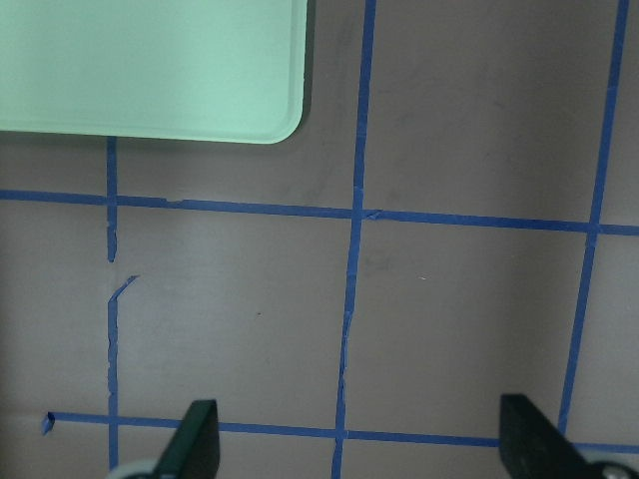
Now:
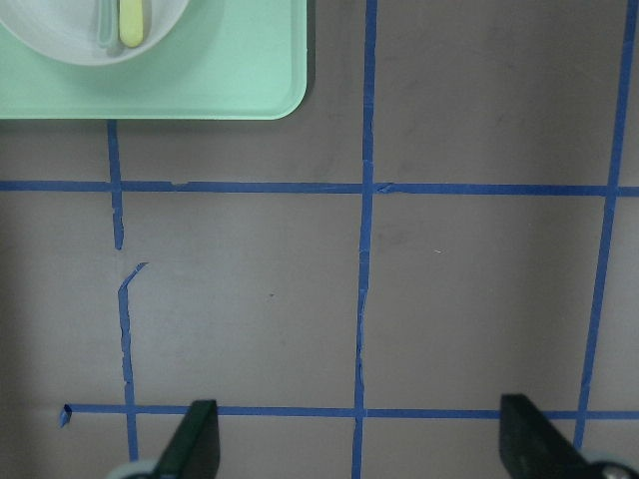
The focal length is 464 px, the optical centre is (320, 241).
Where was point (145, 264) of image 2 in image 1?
[136, 278]
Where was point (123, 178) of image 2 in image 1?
[119, 192]
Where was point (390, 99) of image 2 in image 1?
[383, 129]
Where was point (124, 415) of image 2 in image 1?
[106, 426]
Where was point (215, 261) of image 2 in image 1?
[204, 278]
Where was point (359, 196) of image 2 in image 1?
[349, 221]
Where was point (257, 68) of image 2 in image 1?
[255, 94]
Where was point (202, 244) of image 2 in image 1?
[193, 261]
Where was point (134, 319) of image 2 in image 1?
[122, 331]
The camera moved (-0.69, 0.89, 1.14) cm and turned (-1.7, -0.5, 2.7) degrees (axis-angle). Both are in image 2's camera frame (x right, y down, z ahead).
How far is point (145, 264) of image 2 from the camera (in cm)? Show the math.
In image 1: (136, 278)
Lens distortion: small
Corrected for the turn = (136, 278) rotated by (1.7, 0.5, -2.7) degrees = (143, 273)
Shift in y = 273 − 264 = 9 px, too small to triangulate
Estimated depth ≈ 46.3 cm
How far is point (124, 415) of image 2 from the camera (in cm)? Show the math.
In image 1: (106, 426)
Lens distortion: small
Corrected for the turn = (106, 426) rotated by (1.7, 0.5, -2.7) degrees = (122, 419)
Shift in y = 419 − 415 = 4 px, too small to triangulate
Estimated depth ≈ 49.4 cm
